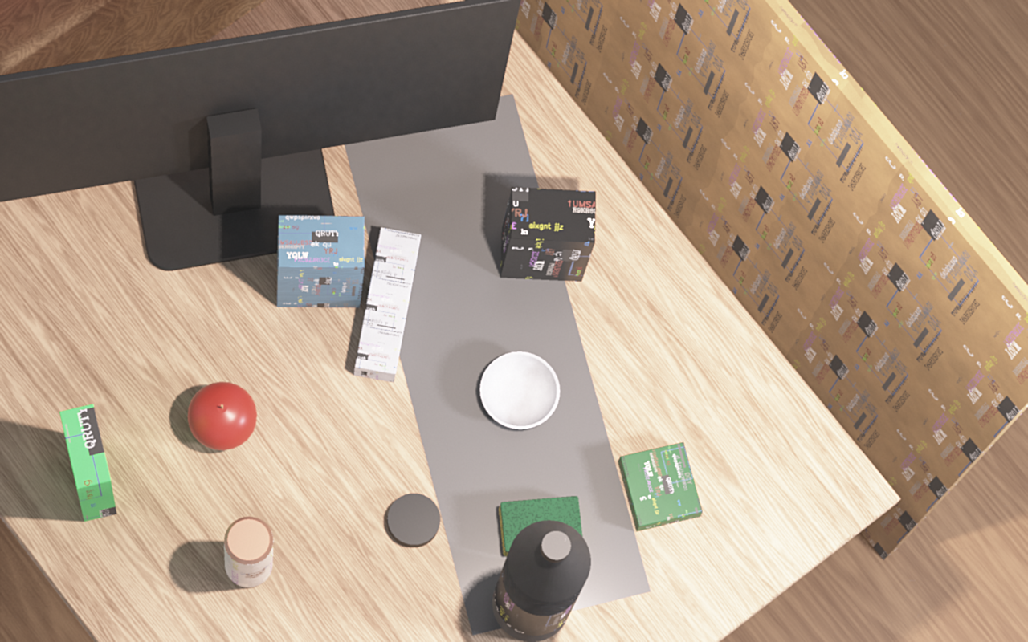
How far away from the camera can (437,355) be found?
3.70m

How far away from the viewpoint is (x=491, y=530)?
3649 mm

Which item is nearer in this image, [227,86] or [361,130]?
[227,86]

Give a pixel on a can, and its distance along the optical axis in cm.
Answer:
(248, 551), 348.5 cm

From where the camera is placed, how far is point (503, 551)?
3632 millimetres

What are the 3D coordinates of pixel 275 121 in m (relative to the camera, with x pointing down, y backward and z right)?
(-0.217, -3.528, -0.259)

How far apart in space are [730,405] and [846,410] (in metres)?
0.49

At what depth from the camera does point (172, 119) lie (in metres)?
3.45

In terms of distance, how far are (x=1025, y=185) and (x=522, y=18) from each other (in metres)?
0.81

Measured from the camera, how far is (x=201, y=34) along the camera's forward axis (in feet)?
13.67

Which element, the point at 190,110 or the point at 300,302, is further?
the point at 300,302

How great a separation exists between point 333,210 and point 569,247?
0.976 ft

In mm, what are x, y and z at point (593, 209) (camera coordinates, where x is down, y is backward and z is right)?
(-124, -3603, 88)

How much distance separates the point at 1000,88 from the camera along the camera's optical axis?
4.64 m

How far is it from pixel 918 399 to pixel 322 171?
2.551 ft

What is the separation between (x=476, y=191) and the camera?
3759 mm

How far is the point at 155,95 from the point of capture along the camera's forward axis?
337.3 centimetres

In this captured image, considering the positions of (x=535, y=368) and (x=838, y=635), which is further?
(x=838, y=635)
